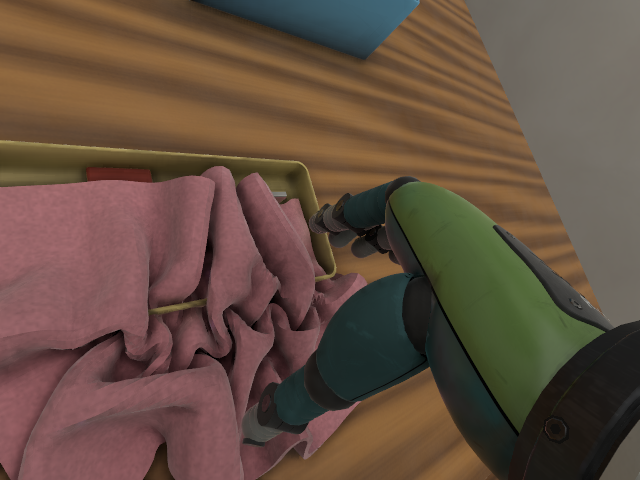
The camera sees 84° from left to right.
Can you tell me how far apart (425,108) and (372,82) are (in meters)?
0.119

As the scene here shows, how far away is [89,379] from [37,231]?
96mm

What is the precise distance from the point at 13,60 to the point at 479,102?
73.4 cm

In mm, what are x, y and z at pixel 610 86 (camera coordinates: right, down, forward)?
(905, -478, 1098)

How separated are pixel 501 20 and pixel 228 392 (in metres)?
1.620

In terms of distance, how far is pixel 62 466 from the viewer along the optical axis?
0.167m

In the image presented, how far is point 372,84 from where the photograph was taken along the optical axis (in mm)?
495

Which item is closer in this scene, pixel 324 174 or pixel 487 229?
pixel 487 229

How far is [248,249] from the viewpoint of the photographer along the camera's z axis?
0.750 ft

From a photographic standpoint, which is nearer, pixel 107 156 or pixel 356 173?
pixel 107 156

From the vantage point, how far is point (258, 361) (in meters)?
0.226

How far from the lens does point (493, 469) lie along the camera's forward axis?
0.074 m

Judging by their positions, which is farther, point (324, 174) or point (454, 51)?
point (454, 51)

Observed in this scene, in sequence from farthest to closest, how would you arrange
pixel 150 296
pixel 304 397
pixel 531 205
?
pixel 531 205 → pixel 150 296 → pixel 304 397

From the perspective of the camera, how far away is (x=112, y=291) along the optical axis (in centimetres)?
19.2

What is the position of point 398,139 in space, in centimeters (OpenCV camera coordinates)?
(10.8, -13.9, 48.7)

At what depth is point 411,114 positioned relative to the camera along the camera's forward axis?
0.532 m

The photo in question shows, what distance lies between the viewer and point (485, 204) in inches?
22.77

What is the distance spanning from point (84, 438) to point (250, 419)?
0.095m

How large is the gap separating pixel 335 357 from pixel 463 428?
42mm

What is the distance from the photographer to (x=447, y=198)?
11.8 cm

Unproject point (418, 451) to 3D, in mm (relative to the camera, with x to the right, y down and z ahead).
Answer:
(91, 196, 326)

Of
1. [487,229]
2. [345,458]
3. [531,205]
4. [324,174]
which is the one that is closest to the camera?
[487,229]
